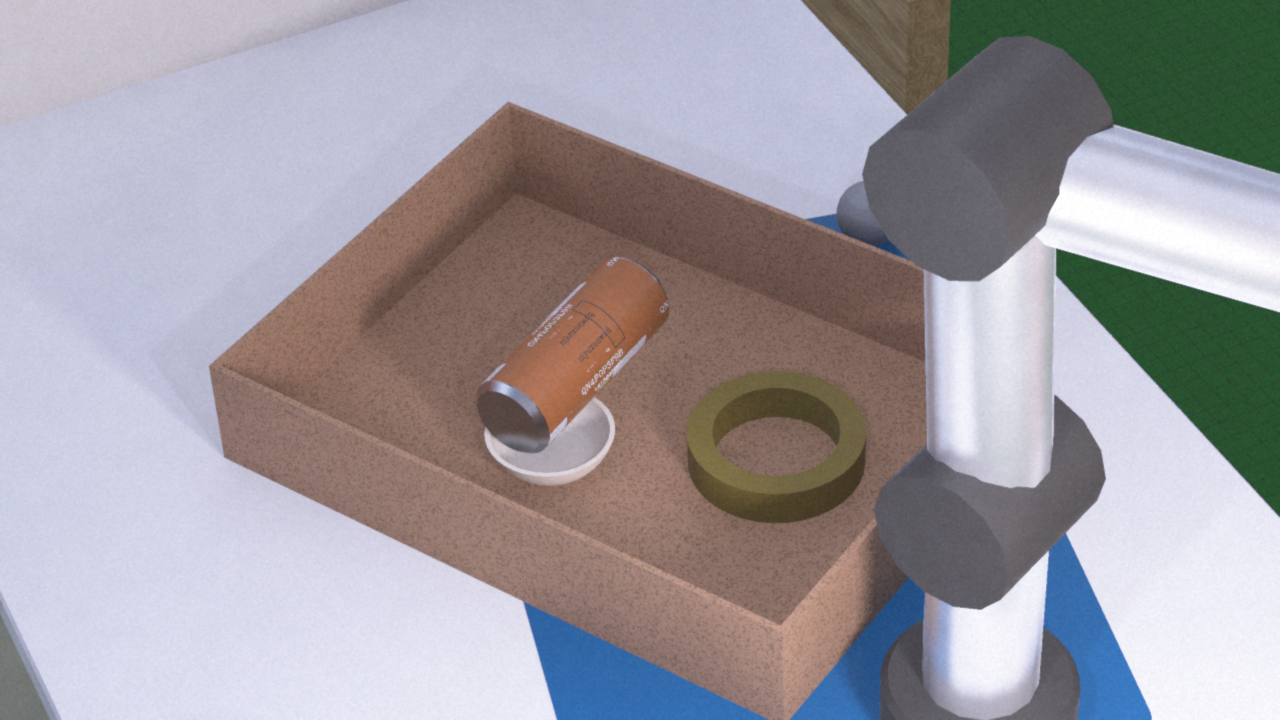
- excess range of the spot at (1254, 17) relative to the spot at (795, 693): 1.9 meters
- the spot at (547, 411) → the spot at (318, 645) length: 0.2 meters
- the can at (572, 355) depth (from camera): 1.9 meters
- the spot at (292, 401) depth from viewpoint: 1.8 meters
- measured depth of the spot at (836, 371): 1.9 meters
